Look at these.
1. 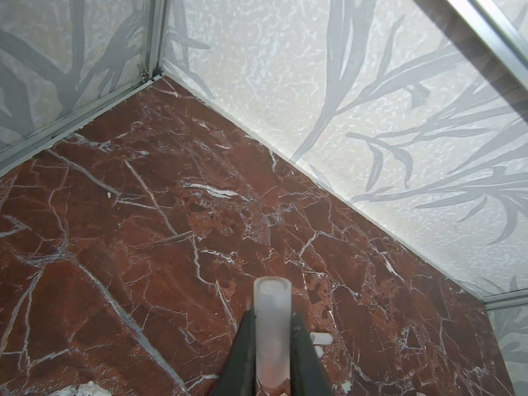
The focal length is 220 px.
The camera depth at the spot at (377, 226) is twenty-four inches.
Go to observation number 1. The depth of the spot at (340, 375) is fourteen inches.
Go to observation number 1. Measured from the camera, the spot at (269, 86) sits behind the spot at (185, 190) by four inches.
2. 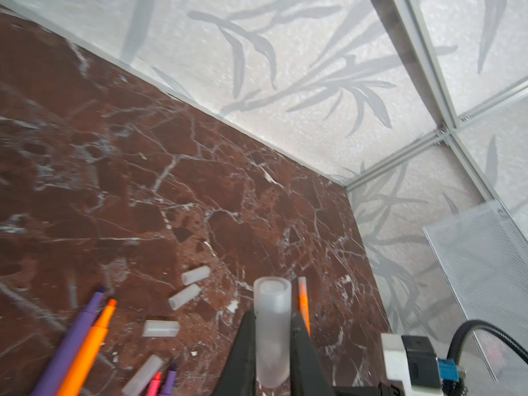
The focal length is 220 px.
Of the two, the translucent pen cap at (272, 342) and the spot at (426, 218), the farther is the spot at (426, 218).
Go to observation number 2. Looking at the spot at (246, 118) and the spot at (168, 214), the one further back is the spot at (246, 118).
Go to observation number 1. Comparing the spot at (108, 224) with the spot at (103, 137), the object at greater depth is the spot at (103, 137).
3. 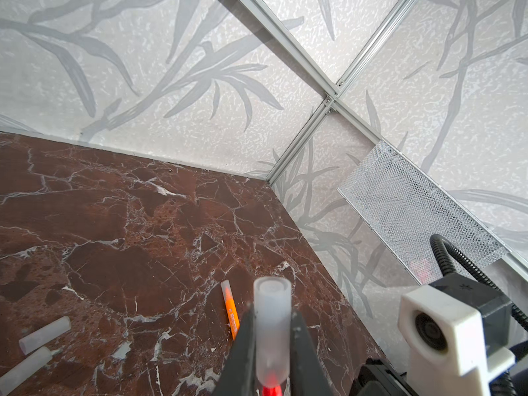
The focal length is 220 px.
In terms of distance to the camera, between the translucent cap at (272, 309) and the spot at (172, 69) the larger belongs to the spot at (172, 69).
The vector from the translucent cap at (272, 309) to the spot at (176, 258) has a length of fourteen inches.
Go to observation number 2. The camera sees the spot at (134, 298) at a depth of eleven inches.
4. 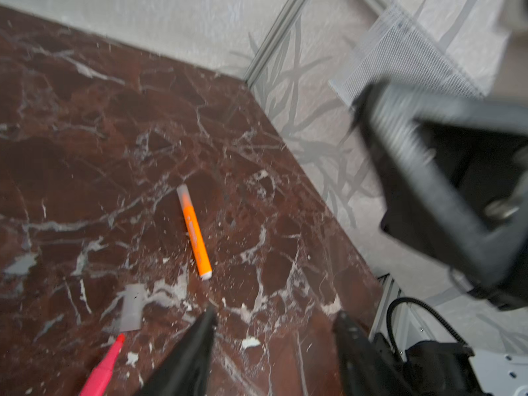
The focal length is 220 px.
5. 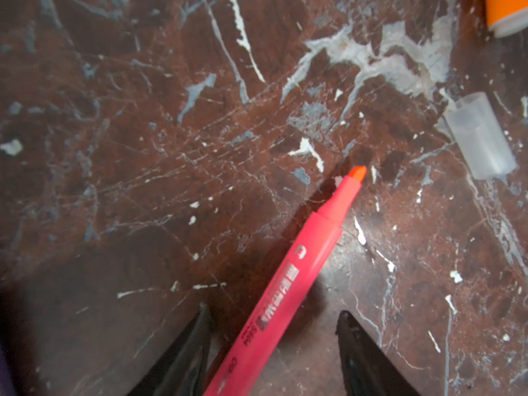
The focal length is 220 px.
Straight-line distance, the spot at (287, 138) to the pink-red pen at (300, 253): two inches.
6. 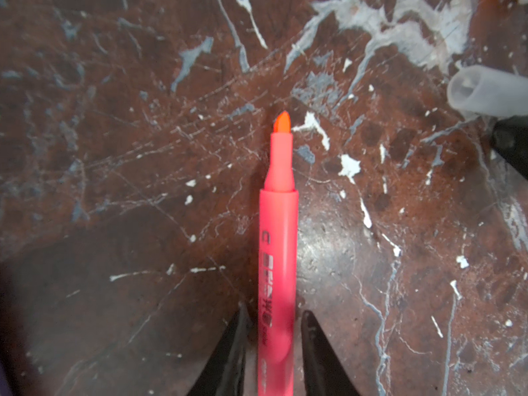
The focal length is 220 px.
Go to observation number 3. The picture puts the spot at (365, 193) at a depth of twenty-five inches.
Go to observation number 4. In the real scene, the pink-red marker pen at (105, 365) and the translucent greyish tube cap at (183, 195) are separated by eight inches, point to point.
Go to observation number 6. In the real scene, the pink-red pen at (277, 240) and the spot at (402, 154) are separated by three inches, point to point.
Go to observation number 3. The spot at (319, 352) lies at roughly eighteen inches from the camera.
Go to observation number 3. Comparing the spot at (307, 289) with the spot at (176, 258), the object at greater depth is the spot at (307, 289).
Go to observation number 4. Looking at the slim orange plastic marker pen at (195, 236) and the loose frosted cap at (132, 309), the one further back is the slim orange plastic marker pen.
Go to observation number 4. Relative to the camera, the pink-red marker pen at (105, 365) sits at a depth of eight inches.
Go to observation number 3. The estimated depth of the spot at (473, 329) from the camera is four inches.
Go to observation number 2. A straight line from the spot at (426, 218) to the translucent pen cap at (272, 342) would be thirty-two inches long.
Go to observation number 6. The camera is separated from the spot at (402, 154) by four inches.
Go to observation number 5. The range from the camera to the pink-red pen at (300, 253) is four inches.
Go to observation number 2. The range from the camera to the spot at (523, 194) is twenty-two inches.
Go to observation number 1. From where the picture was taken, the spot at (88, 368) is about nine inches away.
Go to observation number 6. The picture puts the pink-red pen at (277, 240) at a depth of three inches.
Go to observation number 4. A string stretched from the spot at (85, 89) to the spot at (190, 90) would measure eight inches.
